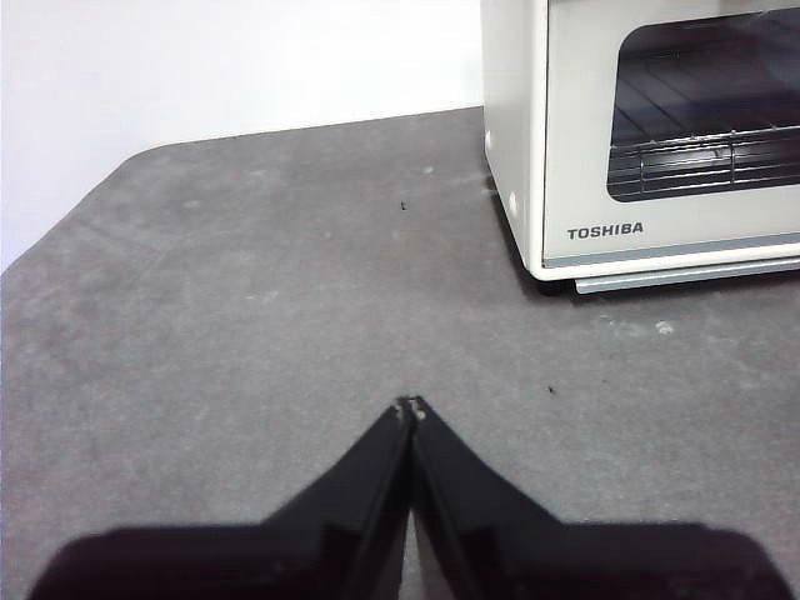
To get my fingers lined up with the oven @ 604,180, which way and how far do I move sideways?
Measured left/right from the fingertips, the oven @ 604,180 sits 0.103 meters right.
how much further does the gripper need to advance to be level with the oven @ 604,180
In the pointing direction, the distance still to close between the jaws and the oven @ 604,180 is 0.201 meters.
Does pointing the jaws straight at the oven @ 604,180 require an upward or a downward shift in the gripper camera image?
To aim directly at the oven @ 604,180, the end effector must shift, in its own camera frame, up.
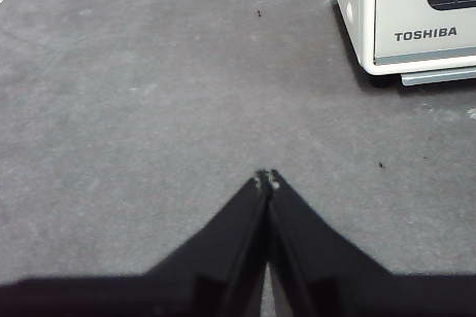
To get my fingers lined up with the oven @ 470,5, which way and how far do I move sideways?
Measured left/right from the fingertips, the oven @ 470,5 sits 0.133 meters right.
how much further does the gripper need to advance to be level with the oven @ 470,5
In the pointing direction, the distance still to close between the jaws and the oven @ 470,5 is 0.204 meters.
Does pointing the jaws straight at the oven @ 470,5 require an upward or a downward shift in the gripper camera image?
To aim directly at the oven @ 470,5, the end effector must shift, in its own camera frame, up.
